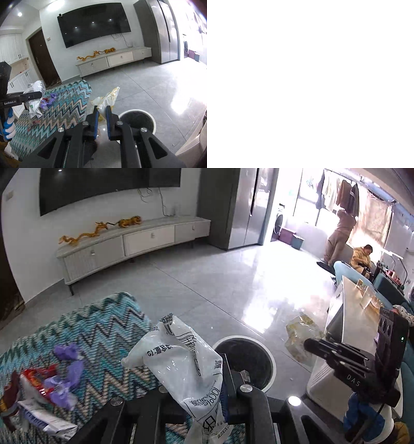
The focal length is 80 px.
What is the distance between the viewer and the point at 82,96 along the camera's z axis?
0.39 m

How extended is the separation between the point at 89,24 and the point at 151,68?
5.343 feet

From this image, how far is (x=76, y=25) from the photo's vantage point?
1.25 m

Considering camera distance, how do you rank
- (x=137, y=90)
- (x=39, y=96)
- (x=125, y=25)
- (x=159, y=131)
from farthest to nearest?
1. (x=125, y=25)
2. (x=137, y=90)
3. (x=159, y=131)
4. (x=39, y=96)

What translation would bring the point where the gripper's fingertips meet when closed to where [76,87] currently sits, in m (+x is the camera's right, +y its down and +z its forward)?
(-0.155, -0.035, 0.334)

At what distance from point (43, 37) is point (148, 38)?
307.1cm

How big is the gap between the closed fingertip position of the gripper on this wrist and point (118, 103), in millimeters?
812

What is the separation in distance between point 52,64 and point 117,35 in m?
2.10

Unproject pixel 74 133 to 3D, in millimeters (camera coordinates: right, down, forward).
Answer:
(-26, 44, 62)

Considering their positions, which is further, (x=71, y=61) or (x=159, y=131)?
(x=71, y=61)

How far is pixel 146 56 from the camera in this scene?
5.333ft

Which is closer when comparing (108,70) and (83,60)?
(83,60)

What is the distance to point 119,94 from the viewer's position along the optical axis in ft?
3.39

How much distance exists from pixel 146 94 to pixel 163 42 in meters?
1.41

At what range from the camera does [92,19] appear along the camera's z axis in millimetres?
1247

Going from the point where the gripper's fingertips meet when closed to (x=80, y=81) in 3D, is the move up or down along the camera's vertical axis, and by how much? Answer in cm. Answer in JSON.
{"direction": "up", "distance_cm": 7.7}

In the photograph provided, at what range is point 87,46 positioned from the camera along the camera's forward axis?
1581mm

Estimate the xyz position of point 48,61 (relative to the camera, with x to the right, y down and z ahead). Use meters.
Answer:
(-1.777, -0.846, 2.089)

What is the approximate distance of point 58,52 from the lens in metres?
1.53

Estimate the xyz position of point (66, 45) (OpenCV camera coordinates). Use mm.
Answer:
(-782, -906, 1431)

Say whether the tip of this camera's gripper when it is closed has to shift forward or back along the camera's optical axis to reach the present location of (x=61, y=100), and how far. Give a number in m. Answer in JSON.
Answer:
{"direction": "forward", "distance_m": 0.259}

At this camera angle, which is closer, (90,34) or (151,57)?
(90,34)

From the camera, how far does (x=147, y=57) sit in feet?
5.36

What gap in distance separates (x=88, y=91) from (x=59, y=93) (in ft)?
0.61

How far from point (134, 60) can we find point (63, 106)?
1.74 meters

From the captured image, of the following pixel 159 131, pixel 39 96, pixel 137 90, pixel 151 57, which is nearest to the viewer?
pixel 39 96

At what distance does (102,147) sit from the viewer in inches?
20.30
